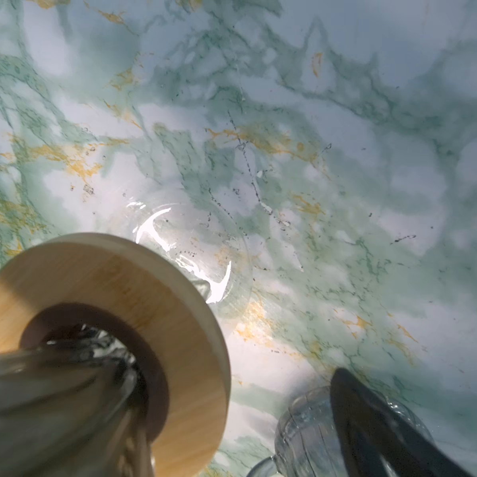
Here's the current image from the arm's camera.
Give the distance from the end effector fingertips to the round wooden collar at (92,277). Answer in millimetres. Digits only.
51

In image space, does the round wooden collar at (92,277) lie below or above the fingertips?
above

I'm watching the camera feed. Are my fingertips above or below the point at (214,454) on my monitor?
above

